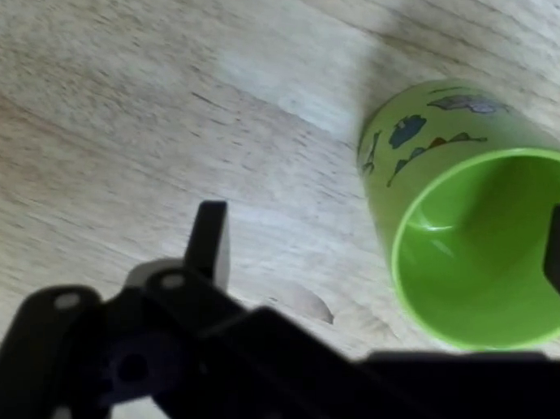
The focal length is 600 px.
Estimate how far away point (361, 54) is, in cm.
28.3
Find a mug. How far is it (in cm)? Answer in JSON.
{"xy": [488, 256], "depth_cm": 28.1}
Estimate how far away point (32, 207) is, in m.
0.311
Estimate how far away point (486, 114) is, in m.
0.232
